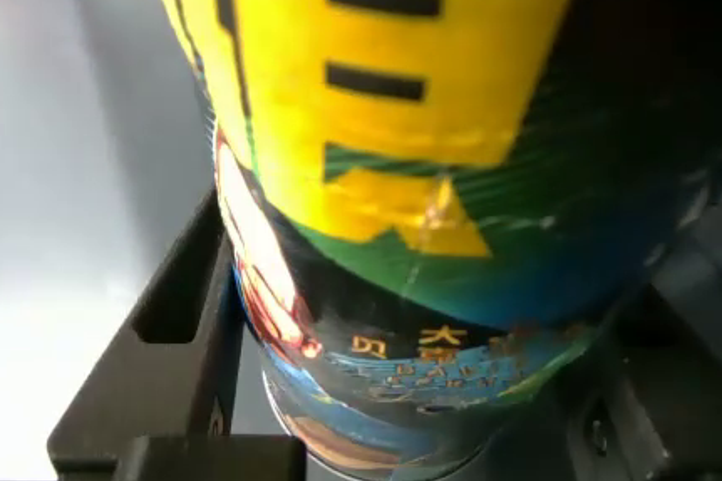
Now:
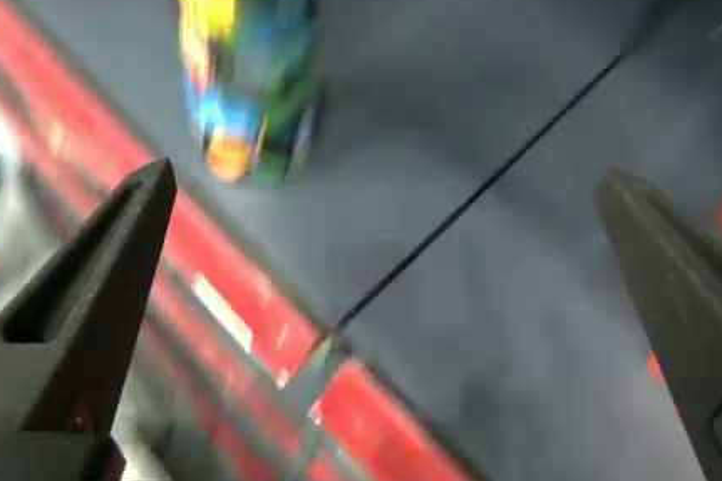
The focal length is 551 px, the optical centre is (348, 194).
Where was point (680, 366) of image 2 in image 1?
on the gripper
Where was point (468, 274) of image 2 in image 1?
out of view
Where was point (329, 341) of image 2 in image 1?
out of view
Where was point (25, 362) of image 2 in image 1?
on the gripper
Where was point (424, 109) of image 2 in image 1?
out of view
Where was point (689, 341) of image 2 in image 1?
on the gripper
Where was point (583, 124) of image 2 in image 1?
out of view
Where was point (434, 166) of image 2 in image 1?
out of view
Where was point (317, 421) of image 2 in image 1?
out of view
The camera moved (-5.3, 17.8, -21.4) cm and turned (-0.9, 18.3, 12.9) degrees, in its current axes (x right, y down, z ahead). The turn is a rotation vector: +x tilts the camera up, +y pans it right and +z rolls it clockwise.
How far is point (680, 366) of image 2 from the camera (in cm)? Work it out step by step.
Same point in image 1: it moves with the camera, so can't triangulate
Depth ≈ 9.0 cm
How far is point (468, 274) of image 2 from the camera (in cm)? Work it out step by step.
Same point in image 1: out of view, so can't triangulate
Depth ≈ 27.7 cm
